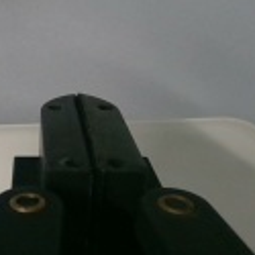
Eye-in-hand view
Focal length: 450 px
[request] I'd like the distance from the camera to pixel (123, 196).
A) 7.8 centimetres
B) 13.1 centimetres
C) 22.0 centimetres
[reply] A)
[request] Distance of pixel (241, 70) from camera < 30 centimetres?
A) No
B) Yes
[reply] B)
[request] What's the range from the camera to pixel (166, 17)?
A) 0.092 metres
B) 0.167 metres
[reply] B)
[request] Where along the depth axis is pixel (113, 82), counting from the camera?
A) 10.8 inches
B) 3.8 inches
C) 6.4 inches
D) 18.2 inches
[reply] C)
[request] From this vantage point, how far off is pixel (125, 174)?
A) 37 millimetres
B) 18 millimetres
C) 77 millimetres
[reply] C)
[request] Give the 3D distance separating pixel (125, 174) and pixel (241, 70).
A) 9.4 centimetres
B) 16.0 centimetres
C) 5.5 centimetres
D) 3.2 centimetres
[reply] A)
